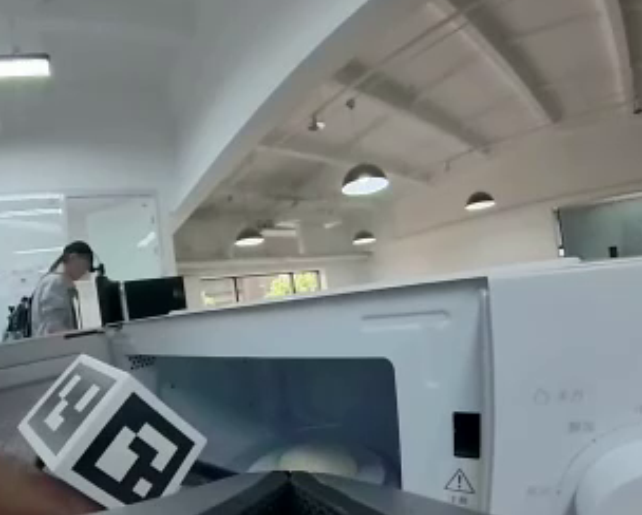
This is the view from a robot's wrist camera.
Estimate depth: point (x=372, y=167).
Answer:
The depth is 129.7 inches.
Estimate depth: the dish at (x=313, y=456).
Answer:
The depth is 11.5 inches.
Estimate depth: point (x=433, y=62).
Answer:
The depth is 136.0 inches.
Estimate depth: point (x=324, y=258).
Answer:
The depth is 214.8 inches.
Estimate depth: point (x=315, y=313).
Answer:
The depth is 6.2 inches.
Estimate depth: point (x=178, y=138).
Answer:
The depth is 120.1 inches.
